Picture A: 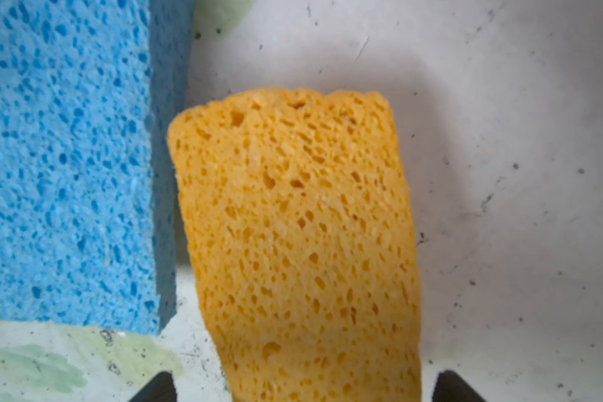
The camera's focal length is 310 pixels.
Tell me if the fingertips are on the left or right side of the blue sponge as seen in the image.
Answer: right
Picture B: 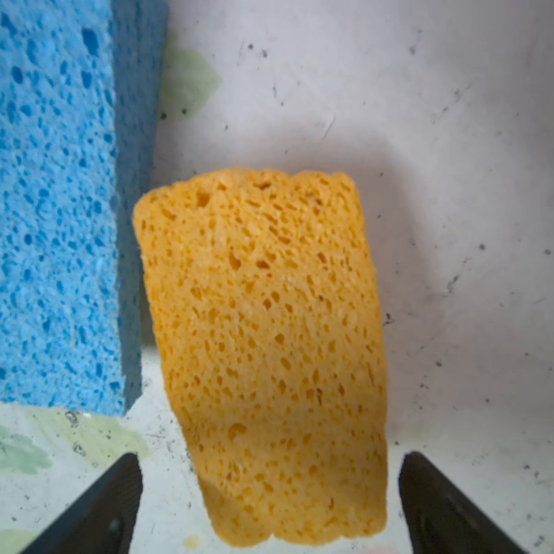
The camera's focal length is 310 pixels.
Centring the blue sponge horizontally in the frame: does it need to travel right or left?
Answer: right
